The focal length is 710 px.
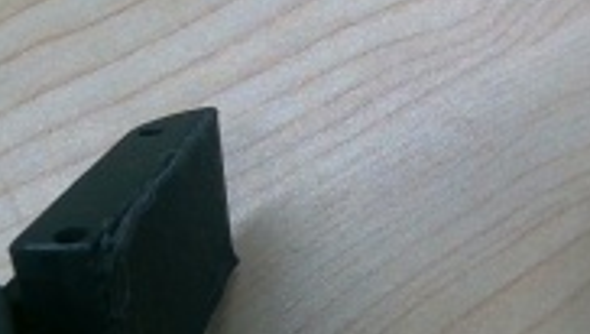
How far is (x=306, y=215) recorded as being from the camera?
0.362ft

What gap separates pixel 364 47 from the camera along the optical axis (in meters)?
0.122

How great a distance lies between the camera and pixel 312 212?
110 mm

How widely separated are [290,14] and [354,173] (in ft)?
0.109

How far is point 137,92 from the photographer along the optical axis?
0.124 m

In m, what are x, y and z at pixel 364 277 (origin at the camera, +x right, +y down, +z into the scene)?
(0.011, 0.016, 0.105)

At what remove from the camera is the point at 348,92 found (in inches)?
4.68

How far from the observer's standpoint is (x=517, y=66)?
11.7 centimetres

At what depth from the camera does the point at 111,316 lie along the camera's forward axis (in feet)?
0.240

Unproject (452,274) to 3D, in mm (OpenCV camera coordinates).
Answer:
(24, 16, 103)

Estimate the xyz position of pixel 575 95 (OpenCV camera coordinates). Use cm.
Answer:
(4.7, -1.2, 11.3)

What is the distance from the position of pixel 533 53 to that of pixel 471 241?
36 mm

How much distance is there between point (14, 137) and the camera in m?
0.123

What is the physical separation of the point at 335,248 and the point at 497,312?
2.6 centimetres

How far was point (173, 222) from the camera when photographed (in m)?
0.085

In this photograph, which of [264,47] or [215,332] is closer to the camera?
[215,332]

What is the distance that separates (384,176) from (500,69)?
0.092 feet

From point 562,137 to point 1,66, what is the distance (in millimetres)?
95
